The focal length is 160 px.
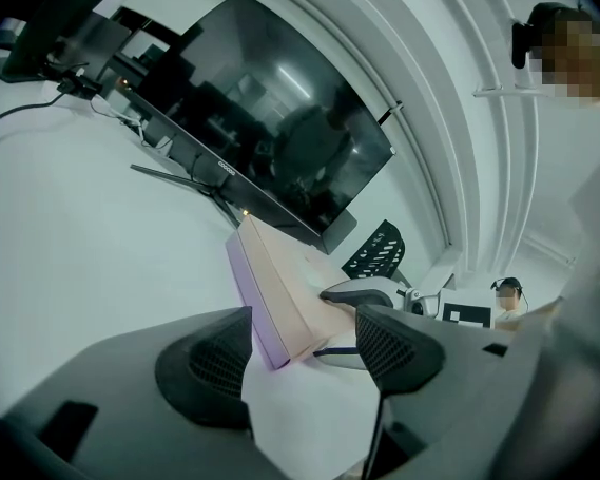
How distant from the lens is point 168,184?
0.283 m

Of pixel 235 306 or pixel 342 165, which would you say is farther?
pixel 342 165

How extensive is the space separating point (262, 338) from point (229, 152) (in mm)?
347

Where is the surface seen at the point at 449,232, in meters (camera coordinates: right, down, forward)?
(1.650, -0.054, 1.345)

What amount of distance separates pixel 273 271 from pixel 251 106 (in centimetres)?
33.5

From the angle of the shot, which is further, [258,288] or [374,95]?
[374,95]

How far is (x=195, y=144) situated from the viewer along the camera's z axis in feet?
0.897

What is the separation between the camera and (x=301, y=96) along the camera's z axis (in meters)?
0.273

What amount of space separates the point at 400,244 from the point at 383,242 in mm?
61

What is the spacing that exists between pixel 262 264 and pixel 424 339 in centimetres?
19.5

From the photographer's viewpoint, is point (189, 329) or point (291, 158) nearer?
point (189, 329)

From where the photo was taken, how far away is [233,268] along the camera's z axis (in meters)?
0.247

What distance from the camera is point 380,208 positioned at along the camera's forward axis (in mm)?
984

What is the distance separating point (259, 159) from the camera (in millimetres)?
326

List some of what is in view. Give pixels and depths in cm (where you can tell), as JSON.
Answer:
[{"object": "black mesh file holder", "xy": [374, 250]}, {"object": "thick pink folder", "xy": [274, 276], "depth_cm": 19.3}, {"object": "curved monitor", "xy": [274, 129], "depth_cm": 30.0}]

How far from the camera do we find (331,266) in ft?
1.311

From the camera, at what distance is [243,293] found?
0.214 meters

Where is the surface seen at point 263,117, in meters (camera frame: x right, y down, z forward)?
(-0.082, -0.261, 0.282)
